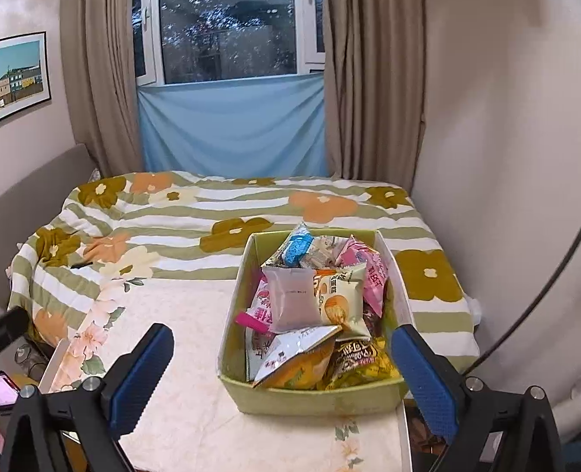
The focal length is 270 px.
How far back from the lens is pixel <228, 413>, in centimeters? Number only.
32.4
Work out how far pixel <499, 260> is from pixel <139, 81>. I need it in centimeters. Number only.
214.9
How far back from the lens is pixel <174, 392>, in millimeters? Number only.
345
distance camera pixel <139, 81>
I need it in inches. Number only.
50.9
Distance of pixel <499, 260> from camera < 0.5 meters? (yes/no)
No.
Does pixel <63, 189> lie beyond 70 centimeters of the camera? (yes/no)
Yes.
